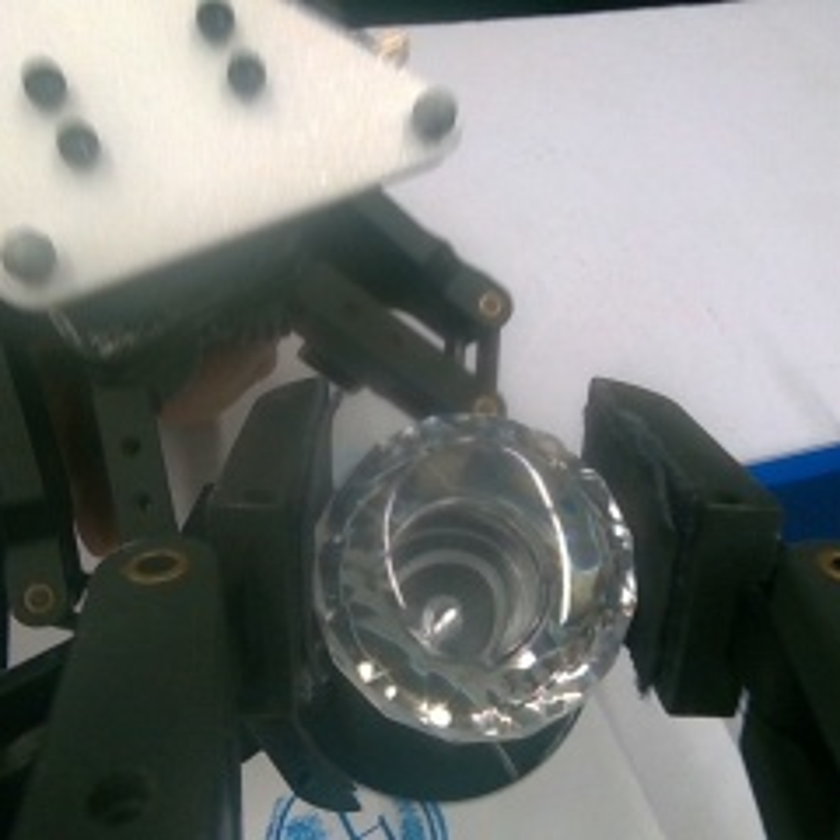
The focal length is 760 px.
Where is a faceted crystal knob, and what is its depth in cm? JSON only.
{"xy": [428, 652], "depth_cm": 7.8}
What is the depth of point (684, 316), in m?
0.300
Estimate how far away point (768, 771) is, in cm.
6.9
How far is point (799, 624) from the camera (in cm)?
6.6
